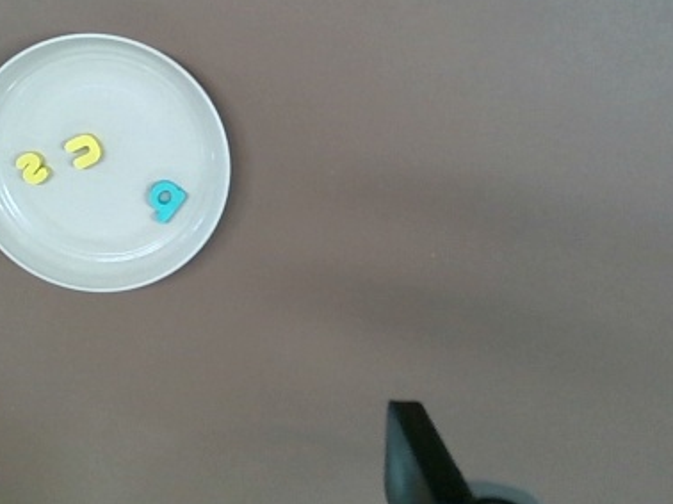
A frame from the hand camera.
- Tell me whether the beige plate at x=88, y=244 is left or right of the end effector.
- Easy: left.
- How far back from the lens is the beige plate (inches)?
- Roughly 21.6 in.
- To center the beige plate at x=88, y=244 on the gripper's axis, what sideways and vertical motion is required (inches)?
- It's 4.1 in left and 1.9 in down in the gripper's frame.
